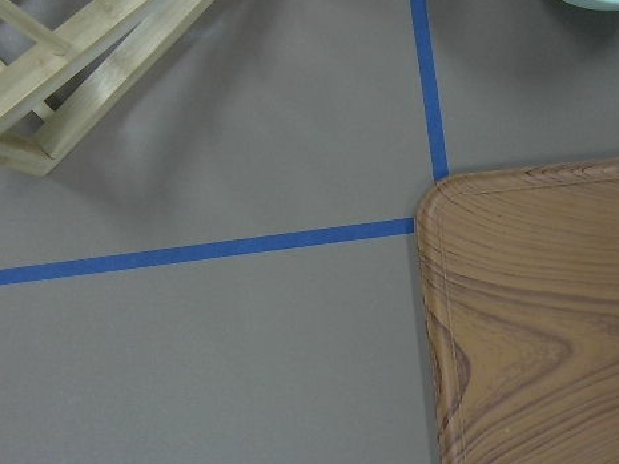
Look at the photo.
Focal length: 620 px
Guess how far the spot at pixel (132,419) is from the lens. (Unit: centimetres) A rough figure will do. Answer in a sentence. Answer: The camera is 41 cm from the spot at pixel (132,419).
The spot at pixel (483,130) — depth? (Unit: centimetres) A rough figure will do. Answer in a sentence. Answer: The camera is 39 cm from the spot at pixel (483,130).
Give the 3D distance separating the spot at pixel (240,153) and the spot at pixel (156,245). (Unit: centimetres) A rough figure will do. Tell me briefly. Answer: Around 8 cm, point to point.
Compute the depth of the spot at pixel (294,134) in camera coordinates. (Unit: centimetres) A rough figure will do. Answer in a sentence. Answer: It's about 40 cm away.
